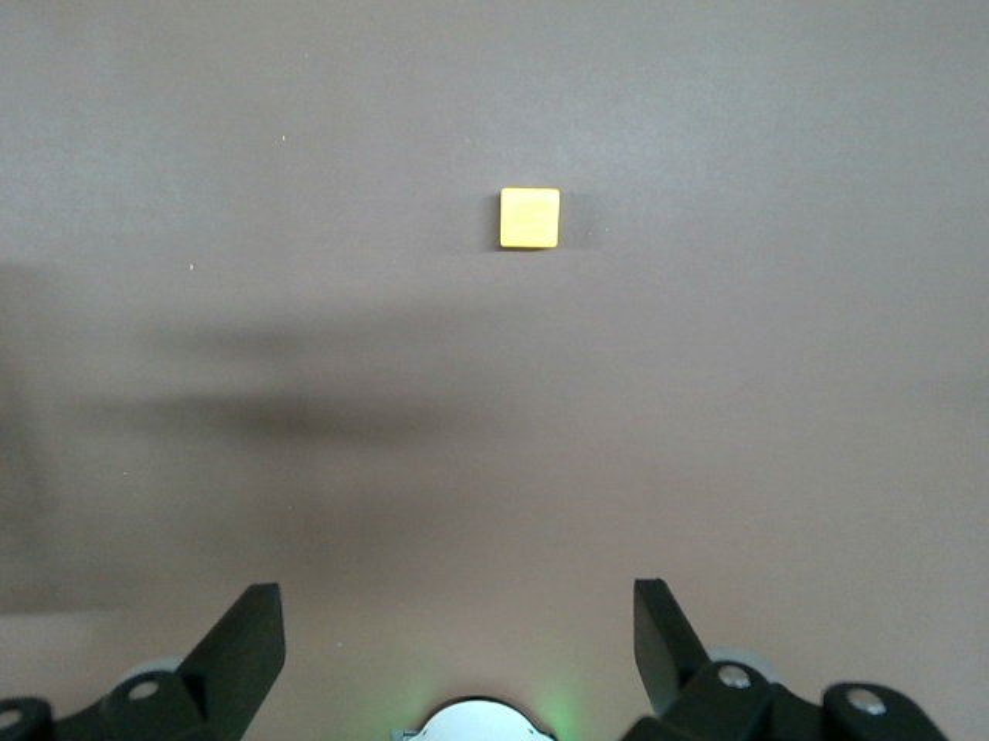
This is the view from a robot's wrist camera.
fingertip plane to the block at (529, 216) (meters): 0.381
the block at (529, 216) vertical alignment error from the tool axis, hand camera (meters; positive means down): -0.154
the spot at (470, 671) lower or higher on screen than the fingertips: lower
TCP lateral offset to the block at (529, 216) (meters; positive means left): -0.041
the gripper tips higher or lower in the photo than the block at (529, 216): lower
